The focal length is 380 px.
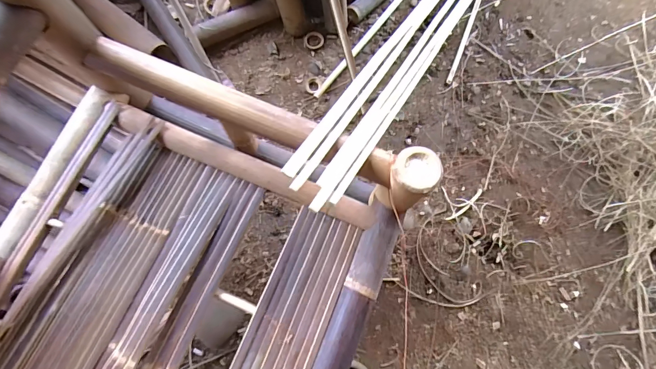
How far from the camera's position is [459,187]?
110.5cm

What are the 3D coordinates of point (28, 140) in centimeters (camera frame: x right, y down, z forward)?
(-79.5, -11.6, 99.9)

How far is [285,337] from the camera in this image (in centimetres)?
67.8

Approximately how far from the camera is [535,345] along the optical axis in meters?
1.010

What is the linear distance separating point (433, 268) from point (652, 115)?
79.1 centimetres

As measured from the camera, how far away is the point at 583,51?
3.952 ft

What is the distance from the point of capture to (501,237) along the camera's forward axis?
1.078 m

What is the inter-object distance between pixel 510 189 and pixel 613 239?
12.67 inches

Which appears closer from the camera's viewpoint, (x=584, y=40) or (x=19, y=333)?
(x=19, y=333)

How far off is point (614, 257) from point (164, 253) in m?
1.186

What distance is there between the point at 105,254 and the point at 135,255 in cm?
5.5

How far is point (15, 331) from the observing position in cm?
64.6

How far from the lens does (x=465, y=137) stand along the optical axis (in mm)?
1142

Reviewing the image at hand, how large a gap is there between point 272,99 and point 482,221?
716 millimetres

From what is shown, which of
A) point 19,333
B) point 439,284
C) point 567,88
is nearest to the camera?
point 19,333

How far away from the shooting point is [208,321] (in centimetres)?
95.8

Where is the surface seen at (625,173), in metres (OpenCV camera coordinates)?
(0.876, -0.031, 1.108)

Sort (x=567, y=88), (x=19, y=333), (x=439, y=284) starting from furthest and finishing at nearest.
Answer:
(x=567, y=88) → (x=439, y=284) → (x=19, y=333)

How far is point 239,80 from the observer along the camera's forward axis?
115.3 cm

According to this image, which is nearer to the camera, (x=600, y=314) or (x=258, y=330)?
(x=258, y=330)

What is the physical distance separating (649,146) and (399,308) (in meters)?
0.868

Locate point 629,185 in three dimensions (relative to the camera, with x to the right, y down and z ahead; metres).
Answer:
(0.883, 0.002, 1.102)
